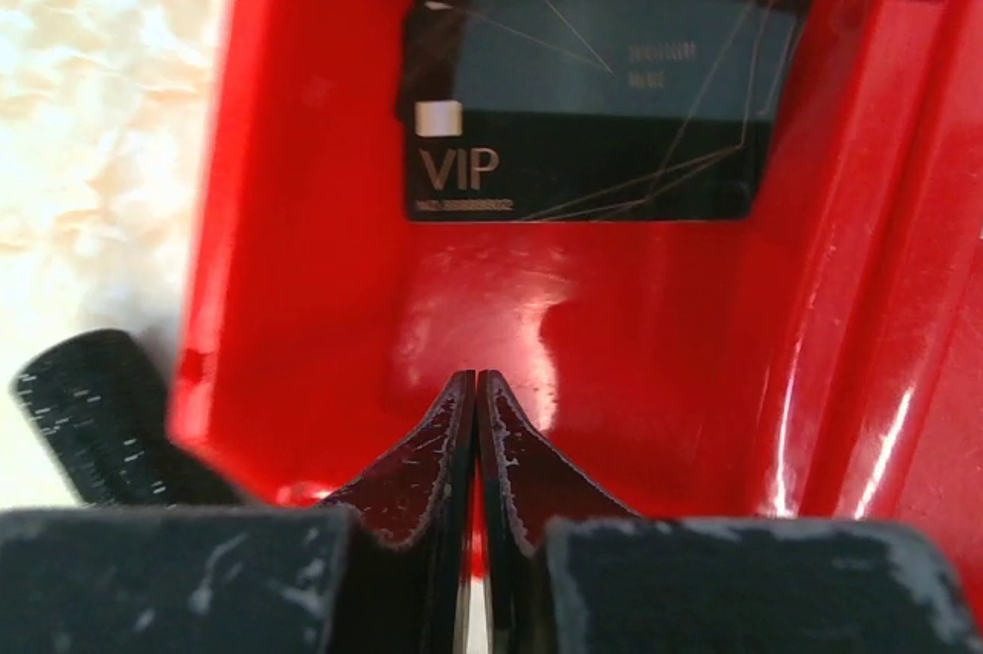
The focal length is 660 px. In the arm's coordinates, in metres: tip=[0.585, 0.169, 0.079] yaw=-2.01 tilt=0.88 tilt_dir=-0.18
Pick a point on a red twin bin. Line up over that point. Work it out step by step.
Red twin bin: at (734, 356)
Where the gripper would land: (524, 358)
Error right in the picture ≈ 0.056 m
Error up in the picture ≈ 0.004 m
Picture right, in the arm's axes = (cos(yaw), sin(yaw)) = (cos(-2.01), sin(-2.01)) = (-0.425, -0.905)
Picture up, in the arm's axes = (-sin(yaw), cos(yaw)) = (0.905, -0.425)
Move = error right × picture right + error up × picture up = 0.056 × (-0.425, -0.905) + 0.004 × (0.905, -0.425) = (-0.020, -0.052) m
Target = tip + move = (0.585, 0.169) + (-0.020, -0.052) = (0.565, 0.117) m
Length of the move = √((-0.020)² + (-0.052)²) = 0.056 m
Lined up already (within 0.02 m)? 0.056 ≥ 0.02, so no
